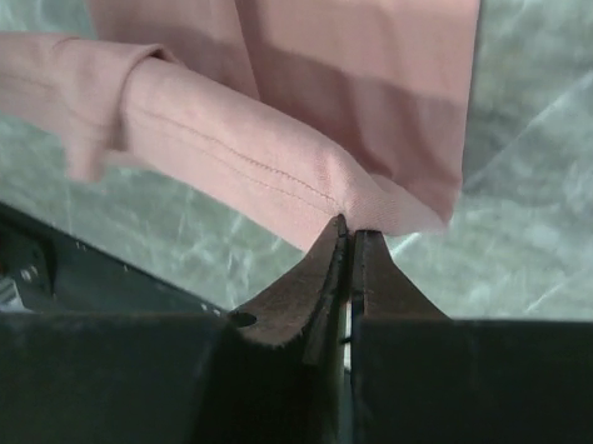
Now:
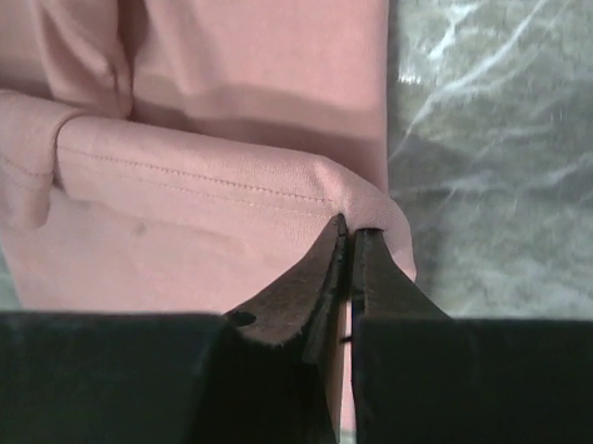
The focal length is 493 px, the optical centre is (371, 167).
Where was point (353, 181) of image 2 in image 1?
moved
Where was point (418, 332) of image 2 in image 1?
on the gripper
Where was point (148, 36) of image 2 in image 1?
out of view
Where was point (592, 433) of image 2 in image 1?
on the gripper
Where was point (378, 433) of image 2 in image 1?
on the gripper
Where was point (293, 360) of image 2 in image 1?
on the gripper
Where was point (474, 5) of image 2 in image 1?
out of view
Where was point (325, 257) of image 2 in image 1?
on the gripper
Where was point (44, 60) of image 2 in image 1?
out of view
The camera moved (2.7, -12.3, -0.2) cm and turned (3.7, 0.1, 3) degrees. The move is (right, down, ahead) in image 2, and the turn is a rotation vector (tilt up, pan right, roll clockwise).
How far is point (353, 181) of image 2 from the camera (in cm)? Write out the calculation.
Same point in image 1: it moved, so can't triangulate
Depth ≈ 14.5 cm
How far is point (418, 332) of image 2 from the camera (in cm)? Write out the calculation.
Same point in image 1: it moves with the camera, so can't triangulate
Depth ≈ 3.3 cm
